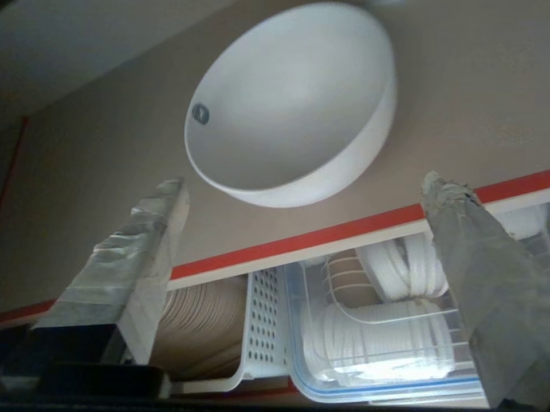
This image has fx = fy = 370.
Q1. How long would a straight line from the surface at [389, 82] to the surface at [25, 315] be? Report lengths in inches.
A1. ~14 inches

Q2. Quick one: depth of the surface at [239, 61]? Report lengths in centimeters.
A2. ~22 centimeters

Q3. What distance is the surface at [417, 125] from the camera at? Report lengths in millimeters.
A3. ~217 millimeters

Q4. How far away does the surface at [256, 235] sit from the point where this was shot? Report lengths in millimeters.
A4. ~241 millimeters

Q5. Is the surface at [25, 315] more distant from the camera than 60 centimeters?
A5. Nope

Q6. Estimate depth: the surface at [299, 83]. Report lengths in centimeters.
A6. ~22 centimeters

